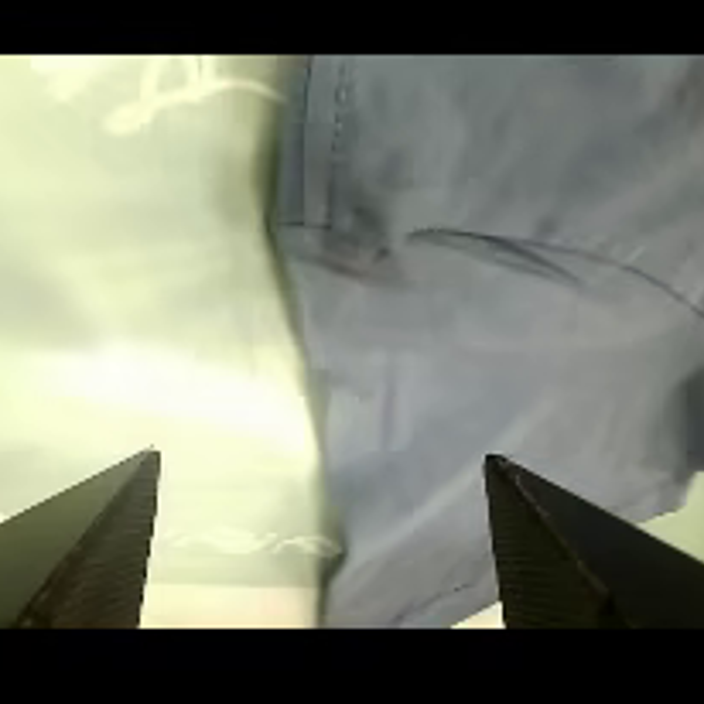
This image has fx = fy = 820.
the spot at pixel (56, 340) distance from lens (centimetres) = 17.1
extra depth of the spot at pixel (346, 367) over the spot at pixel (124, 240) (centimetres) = 5.4
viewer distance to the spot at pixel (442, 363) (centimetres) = 23.8
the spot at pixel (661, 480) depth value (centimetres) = 36.3
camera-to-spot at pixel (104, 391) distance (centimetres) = 18.5
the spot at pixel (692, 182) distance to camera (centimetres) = 24.5
